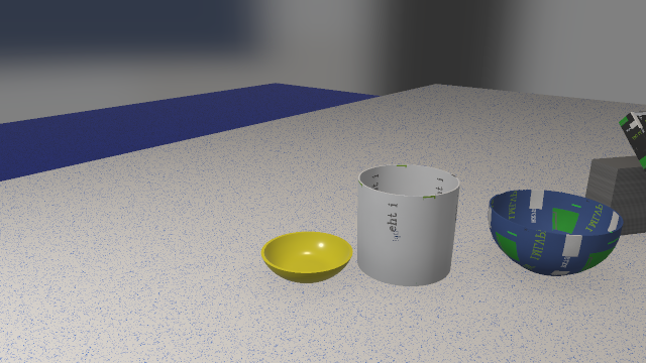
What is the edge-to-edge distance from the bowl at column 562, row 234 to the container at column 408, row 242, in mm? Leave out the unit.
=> 36
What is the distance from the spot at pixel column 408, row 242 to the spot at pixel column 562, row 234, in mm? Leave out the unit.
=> 133
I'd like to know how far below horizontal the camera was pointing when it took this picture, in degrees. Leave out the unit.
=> 19
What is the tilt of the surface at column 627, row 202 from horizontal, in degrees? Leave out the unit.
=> 90
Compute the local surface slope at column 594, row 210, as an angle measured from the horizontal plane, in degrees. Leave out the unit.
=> 87
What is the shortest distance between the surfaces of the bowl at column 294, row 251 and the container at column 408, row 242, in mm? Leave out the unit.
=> 8
